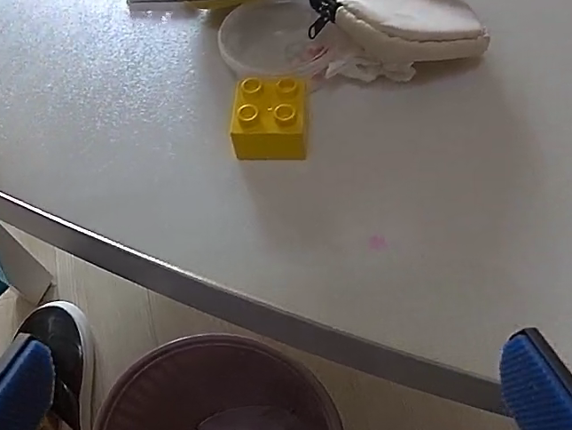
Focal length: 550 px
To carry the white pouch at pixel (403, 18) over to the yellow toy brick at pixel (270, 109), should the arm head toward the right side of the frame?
no
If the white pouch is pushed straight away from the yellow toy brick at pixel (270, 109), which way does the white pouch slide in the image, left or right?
right
